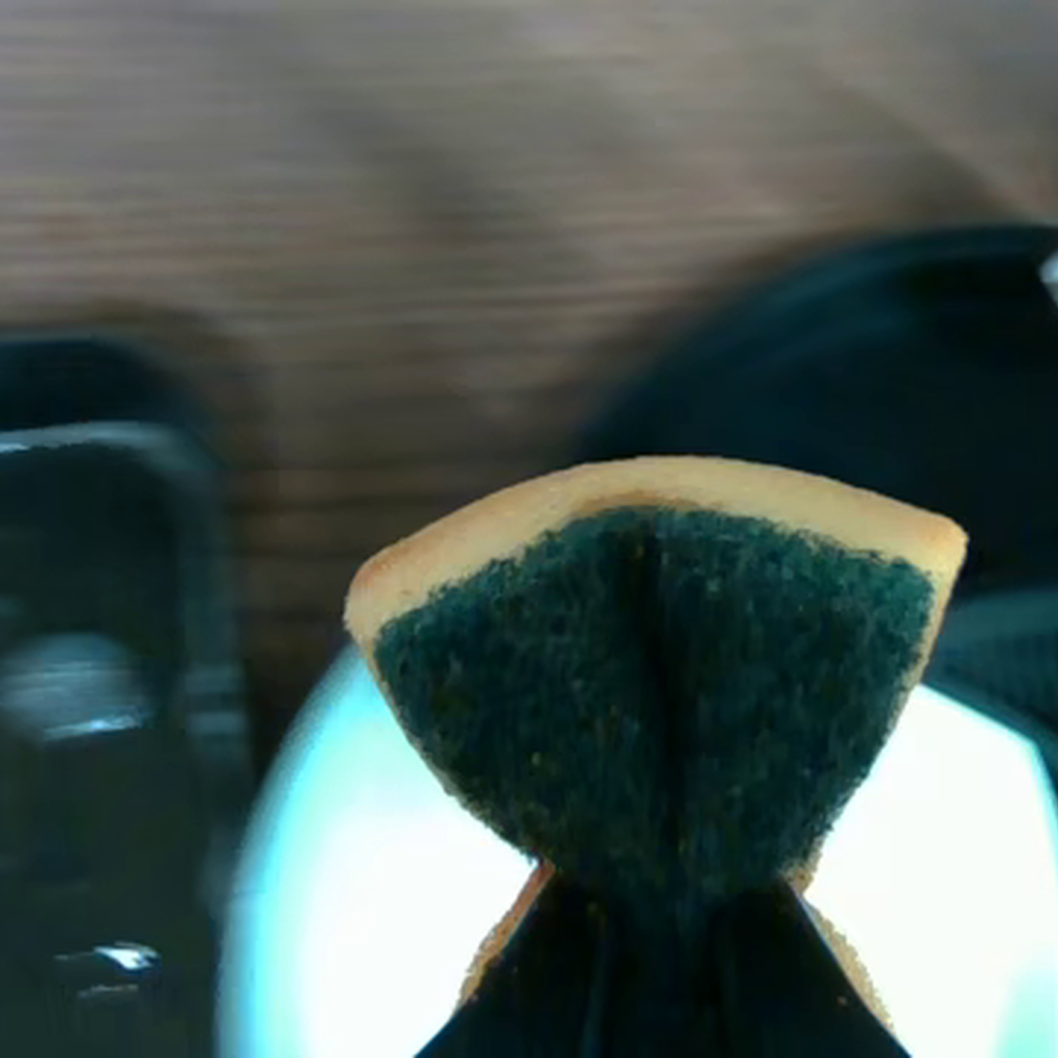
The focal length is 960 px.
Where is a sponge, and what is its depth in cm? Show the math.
Location: (645, 633)
Opposite edges: (491, 825), (791, 474)
Size in the image = sqrt((791 - 491)^2 + (825 - 474)^2) = 462 px
Actual size ≈ 4.1 cm
Distance = focal length * actual size / size in the image = 960 * 4.1 / 462 = 8.5 cm
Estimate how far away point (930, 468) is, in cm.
26.8
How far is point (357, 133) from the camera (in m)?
0.251
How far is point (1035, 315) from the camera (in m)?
0.286
